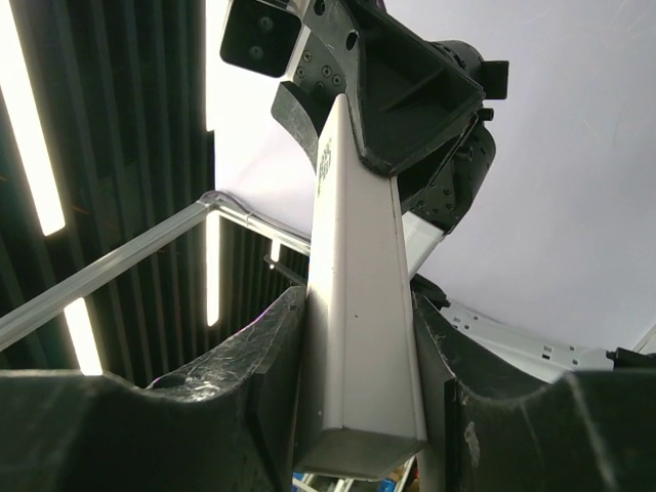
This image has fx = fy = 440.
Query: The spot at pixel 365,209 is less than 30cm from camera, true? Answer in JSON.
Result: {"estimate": true}
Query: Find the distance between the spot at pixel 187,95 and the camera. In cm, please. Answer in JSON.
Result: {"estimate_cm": 274.1}
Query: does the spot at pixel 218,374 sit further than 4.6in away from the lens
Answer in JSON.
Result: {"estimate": false}
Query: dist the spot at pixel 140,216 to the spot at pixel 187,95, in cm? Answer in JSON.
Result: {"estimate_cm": 78.2}
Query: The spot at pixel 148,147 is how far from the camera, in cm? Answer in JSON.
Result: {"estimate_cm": 262.8}
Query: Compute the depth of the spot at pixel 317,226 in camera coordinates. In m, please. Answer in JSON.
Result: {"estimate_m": 0.156}
